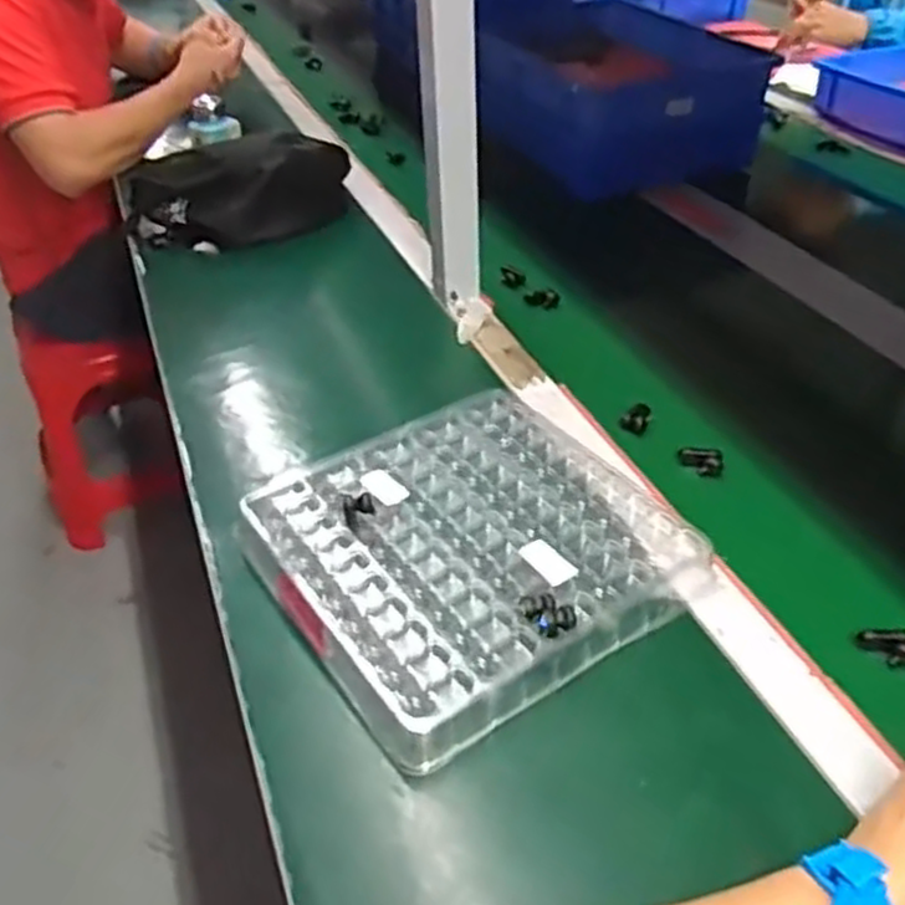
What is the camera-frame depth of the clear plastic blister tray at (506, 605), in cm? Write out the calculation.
Edge pixels: (374, 742), (701, 534)
Physical span across the view ≈ 28.6 cm
Span in the image = √((701 − 374)² + (742 − 534)²) = 388 px
Focal length ≈ 870 px
Depth = focal length × physical span ÷ span in the image = 870 × 28.6 ÷ 388 = 64.1 cm
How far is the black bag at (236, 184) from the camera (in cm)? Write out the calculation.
Edge pixels: (127, 216), (350, 168)
Physical span across the view ≈ 29.3 cm
Span in the image = √((350 − 127)² + (216 − 168)²) = 228 px
Depth = focal length × physical span ÷ span in the image = 870 × 29.3 ÷ 228 = 111.8 cm
